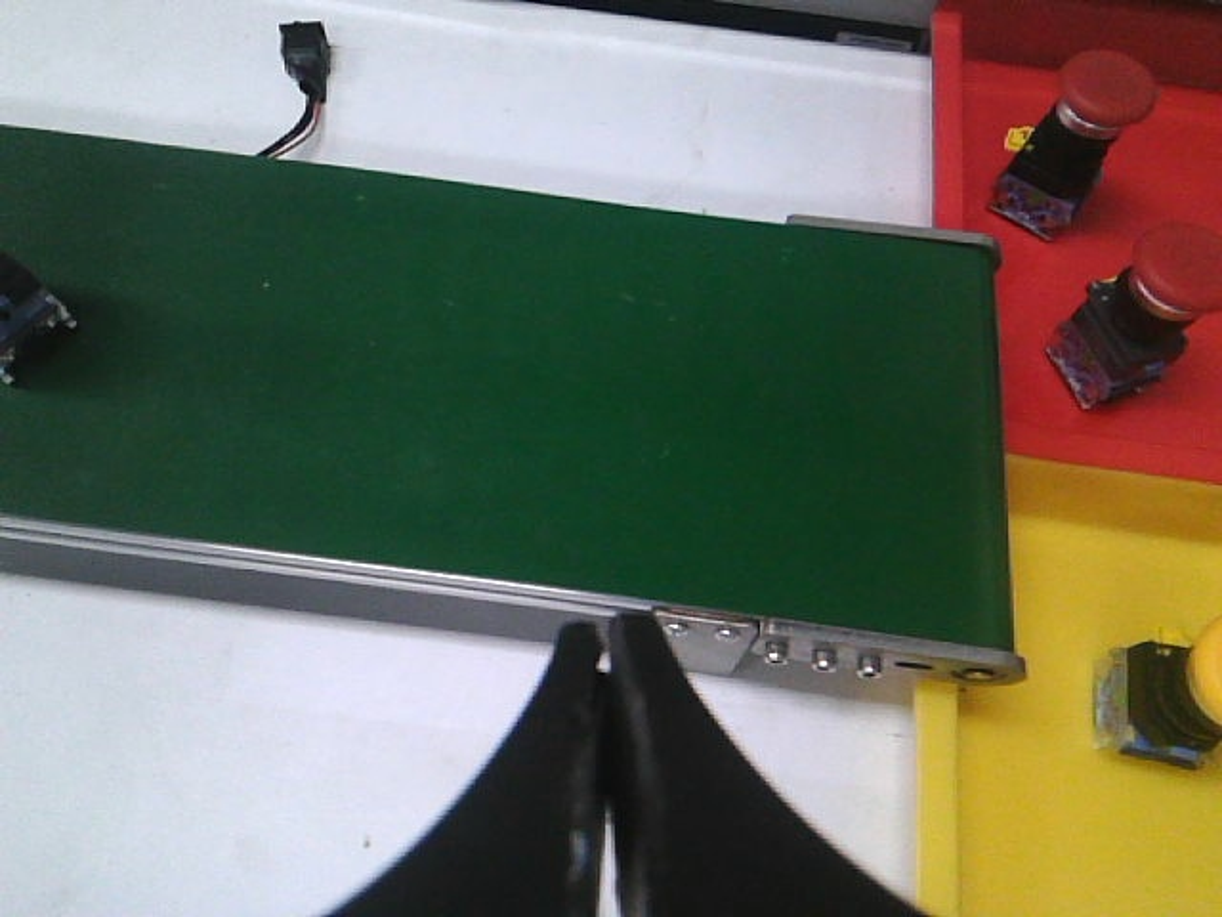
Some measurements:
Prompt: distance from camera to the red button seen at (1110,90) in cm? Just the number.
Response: 36.6

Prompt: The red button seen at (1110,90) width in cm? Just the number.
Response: 3.5

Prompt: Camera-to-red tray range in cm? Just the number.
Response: 46.9

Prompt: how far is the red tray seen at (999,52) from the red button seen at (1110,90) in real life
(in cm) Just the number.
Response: 11.8

